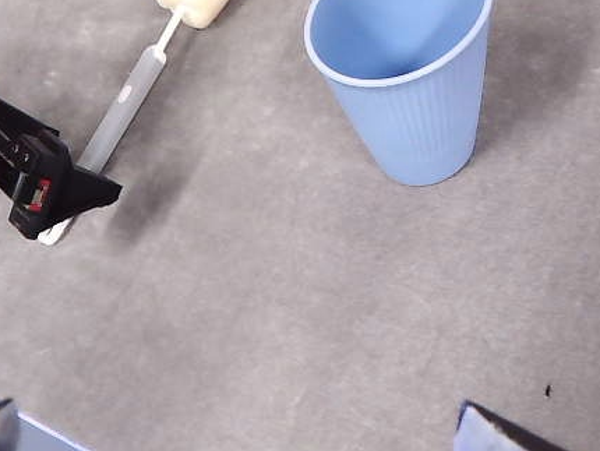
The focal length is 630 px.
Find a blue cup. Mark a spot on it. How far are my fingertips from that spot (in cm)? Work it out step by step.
Where the fingertips would meet: pixel (240, 415), depth: about 13.4 cm
Blue cup: pixel (395, 30), depth: about 32.5 cm
Forward = object depth - fingertip depth = 32.5 - 13.4 = 19.1 cm
Right of the fingertips: about 7.9 cm
Down from the fingertips: about -16.2 cm
Distance = sqrt(forward^2 + right^2 + down^2) = sqrt(19.1^2 + 7.9^2 + (-16.2)^2) = 26.3 cm
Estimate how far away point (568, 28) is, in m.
0.364
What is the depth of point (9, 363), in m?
0.428
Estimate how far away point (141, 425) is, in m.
0.373
